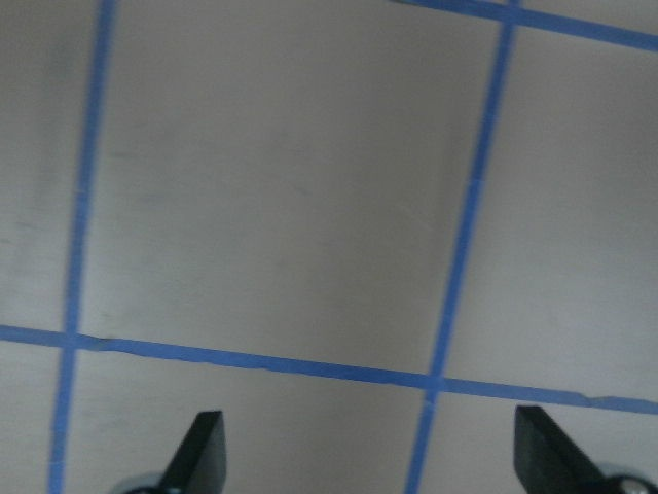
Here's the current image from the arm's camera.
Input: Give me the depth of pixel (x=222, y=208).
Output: 0.297 m
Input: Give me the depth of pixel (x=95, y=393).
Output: 0.309 m
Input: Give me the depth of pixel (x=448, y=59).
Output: 0.292 m
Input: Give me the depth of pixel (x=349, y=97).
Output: 0.292 m
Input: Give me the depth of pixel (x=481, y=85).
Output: 0.296 m
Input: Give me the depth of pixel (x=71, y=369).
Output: 0.306 m
